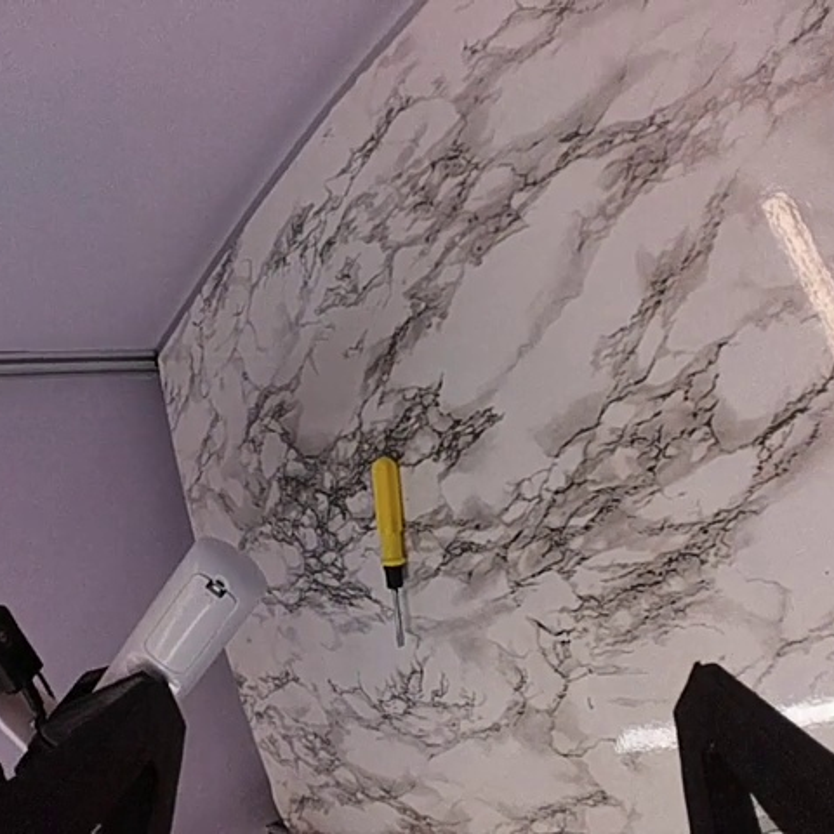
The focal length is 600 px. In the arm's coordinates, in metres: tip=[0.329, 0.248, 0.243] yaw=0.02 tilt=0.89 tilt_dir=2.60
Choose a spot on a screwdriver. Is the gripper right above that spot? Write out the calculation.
Screwdriver: pixel (384, 469)
Where the gripper would land: (769, 502)
Offset right in the picture ≈ -0.271 m
Offset up in the picture ≈ -0.006 m, ignoring height (the point only appears above the landing spot because of the viewpoint)
Picture right, in the arm's axes = (cos(yaw), sin(yaw)) = (cos(0.02), sin(0.02)) = (1.000, 0.020)
Picture up, in the arm's axes = (-sin(yaw), cos(yaw)) = (-0.020, 1.000)
Move = offset right × picture right + offset up × picture up = -0.271 × (1.000, 0.020) + (-0.006) × (-0.020, 1.000) = (-0.271, -0.011) m
Goal = tip + move = (0.329, 0.248) + (-0.271, -0.011) = (0.058, 0.237) m
Length of the move = √((-0.271)² + (-0.011)²) = 0.271 m
Lined up (within 0.02 m)? 0.271 ≥ 0.02, so no
